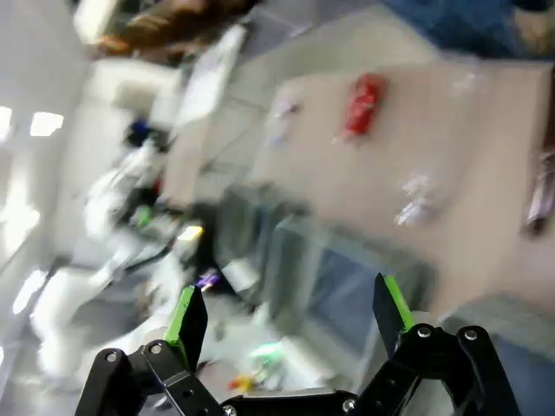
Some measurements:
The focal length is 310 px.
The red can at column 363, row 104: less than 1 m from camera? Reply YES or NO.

YES

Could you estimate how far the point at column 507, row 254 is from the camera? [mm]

315 mm

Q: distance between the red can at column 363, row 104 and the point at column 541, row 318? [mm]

468 mm

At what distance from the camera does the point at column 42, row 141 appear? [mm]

3482 mm

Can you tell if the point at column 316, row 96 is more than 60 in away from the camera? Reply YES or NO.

NO

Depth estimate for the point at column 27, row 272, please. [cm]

359 cm

